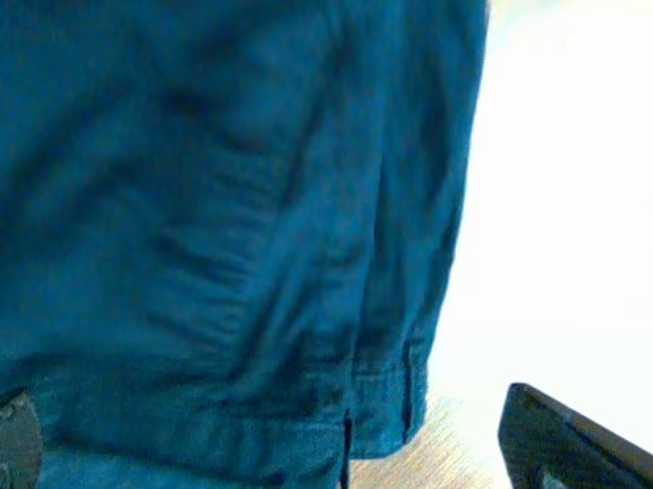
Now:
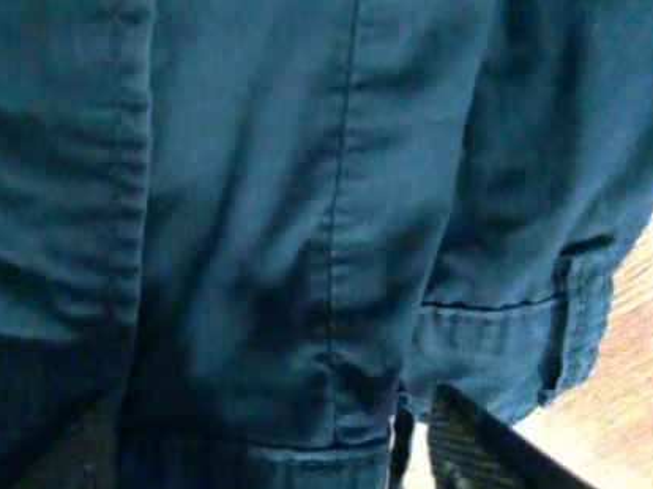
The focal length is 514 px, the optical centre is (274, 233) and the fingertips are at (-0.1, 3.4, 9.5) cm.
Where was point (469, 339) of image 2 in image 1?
[369, 394]
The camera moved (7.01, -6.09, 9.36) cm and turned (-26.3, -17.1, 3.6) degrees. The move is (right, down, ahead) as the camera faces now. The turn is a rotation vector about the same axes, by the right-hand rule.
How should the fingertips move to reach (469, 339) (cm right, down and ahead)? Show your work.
Match in image 1: (369, 394)
Lens distortion: small
With the camera's turn undone = (369, 394) rotated by (26.3, 17.1, -3.6) degrees = (542, 143)
Disparity in y = 143 − 339 = -196 px
Pixels from centre = 143 − 233 = -90 px
Depth = (focal length × move down − pixels from centre × move ahead) ÷ disparity = (514 × (-6.09) − (-90) × 9.36) ÷ (-196) = (-3130.26 − (-842.4)) ÷ (-196) = -2287.86 ÷ (-196) = 11.7 cm
Right of the camera = (x − centre x) × depth ÷ focal length = (469 − 274) × 11.7 ÷ 514 = 4.4 cm
Down from the camera = (y − centre y) × depth ÷ focal length = (339 − 233) × 11.7 ÷ 514 = 2.4 cm
From the fingertips = (right, down, depth) − fingertips = (4.4, 2.4, 11.7) − (-0.1, 3.4, 9.5) = (4.5, -1.0, 2.2) cm
Between the fingers? no
